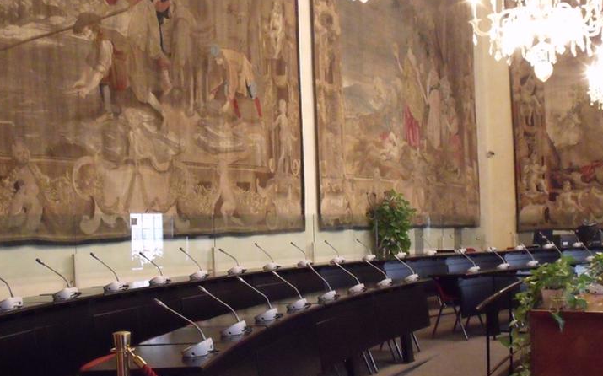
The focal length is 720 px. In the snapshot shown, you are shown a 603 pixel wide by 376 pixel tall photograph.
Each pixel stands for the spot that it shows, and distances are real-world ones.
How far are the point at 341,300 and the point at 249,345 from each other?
2.07 meters

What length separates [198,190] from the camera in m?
9.53

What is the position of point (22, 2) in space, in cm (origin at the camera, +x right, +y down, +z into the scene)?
(-282, -187, 740)

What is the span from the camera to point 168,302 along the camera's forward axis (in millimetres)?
7297

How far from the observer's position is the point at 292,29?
1194cm

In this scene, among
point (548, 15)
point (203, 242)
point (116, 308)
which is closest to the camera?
point (116, 308)

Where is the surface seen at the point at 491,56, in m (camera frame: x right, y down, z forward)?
(5.23, -3.63, 19.95)

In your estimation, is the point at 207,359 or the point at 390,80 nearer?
the point at 207,359

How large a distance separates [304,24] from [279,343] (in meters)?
8.04

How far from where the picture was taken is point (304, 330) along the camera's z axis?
595cm

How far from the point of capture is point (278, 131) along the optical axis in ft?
37.2

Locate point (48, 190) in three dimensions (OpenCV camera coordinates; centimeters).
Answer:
(-260, 3, 747)

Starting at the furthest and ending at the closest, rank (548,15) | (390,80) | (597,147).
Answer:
1. (597,147)
2. (390,80)
3. (548,15)

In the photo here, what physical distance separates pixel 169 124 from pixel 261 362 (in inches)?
190

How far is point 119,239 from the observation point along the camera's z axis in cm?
832

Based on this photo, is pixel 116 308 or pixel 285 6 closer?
pixel 116 308

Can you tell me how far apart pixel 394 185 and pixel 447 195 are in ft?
9.60

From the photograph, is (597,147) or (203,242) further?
(597,147)

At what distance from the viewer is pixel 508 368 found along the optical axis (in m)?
7.71

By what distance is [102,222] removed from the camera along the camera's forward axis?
8.10 m

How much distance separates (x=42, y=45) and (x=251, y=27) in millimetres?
4012

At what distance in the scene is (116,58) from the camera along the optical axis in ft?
27.8

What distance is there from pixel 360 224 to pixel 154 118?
545cm
